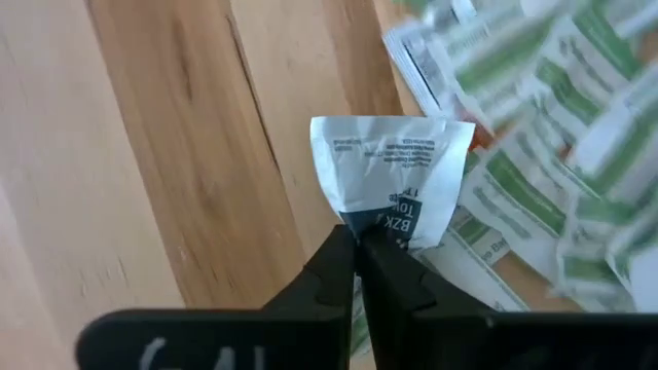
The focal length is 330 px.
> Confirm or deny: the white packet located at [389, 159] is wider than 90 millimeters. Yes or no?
no
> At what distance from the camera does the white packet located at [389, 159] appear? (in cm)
9.8 centimeters
